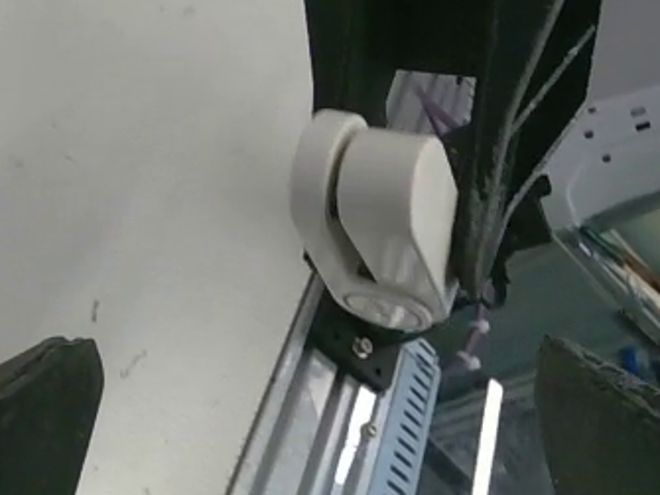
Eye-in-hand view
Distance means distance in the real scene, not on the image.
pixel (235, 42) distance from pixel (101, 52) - 12.2 centimetres
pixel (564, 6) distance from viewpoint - 19.2 centimetres
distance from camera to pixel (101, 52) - 47.1 centimetres
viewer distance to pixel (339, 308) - 51.5 centimetres
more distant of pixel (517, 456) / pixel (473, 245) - pixel (517, 456)
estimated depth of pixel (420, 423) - 54.0 centimetres
